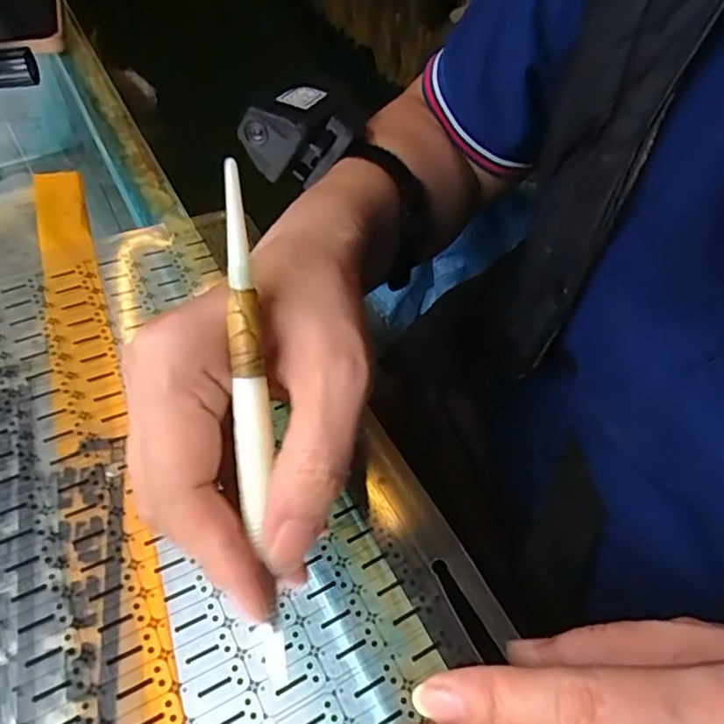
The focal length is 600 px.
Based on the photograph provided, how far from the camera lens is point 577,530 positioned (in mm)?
329

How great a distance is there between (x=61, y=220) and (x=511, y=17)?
23.1cm

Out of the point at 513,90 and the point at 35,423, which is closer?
the point at 35,423

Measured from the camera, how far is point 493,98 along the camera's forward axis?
302 mm

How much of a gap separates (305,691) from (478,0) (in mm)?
321

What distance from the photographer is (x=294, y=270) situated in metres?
0.196

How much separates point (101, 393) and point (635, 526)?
0.268 metres

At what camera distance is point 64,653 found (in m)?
0.177

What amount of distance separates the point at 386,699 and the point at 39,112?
598 millimetres

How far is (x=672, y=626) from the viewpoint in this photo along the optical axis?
0.660ft

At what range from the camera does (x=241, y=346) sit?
171 millimetres

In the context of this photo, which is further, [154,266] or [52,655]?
[154,266]

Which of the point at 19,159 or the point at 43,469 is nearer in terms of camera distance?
the point at 43,469

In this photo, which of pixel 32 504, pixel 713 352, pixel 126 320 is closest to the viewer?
pixel 32 504

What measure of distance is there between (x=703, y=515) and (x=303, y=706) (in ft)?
0.599

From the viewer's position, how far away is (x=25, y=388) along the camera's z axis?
230mm

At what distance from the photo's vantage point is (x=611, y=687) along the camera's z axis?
0.510 ft

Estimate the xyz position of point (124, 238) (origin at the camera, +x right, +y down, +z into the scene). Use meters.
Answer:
(-0.111, -0.058, 0.283)

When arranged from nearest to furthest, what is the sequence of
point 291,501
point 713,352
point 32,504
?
point 291,501 < point 32,504 < point 713,352

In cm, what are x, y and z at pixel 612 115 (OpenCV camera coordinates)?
(9.8, -9.6, 23.6)

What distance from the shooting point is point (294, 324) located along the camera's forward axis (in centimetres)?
18.4

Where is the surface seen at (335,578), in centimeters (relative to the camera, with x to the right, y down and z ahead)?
(-0.9, 7.1, 19.9)

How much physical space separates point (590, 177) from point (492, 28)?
10.3cm
